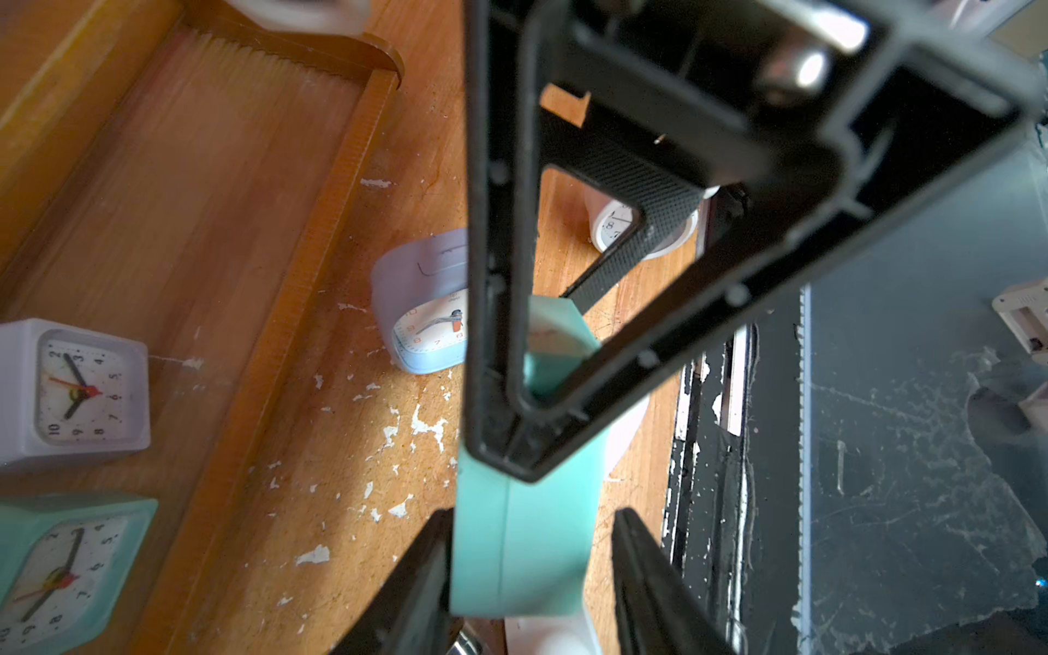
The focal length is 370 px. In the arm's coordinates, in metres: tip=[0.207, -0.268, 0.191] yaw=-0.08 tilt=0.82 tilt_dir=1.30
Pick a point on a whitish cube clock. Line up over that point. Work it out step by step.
Whitish cube clock: at (96, 394)
Spot straight below the gripper: (530, 524)
Error right in the picture ≈ -0.199 m
Error up in the picture ≈ 0.043 m
Picture right, in the arm's axes = (cos(yaw), sin(yaw)) = (cos(-0.08), sin(-0.08)) = (0.997, -0.080)
Picture up, in the arm's axes = (-sin(yaw), cos(yaw)) = (0.080, 0.997)
Move = error right × picture right + error up × picture up = -0.199 × (0.997, -0.080) + 0.043 × (0.080, 0.997) = (-0.195, 0.059) m
New position = tip + move = (0.207, -0.268) + (-0.195, 0.059) = (0.012, -0.209) m
Length of the move = √((-0.195)² + 0.059²) = 0.204 m
Already lined up (within 0.02 m)? 0.204 ≥ 0.02, so no
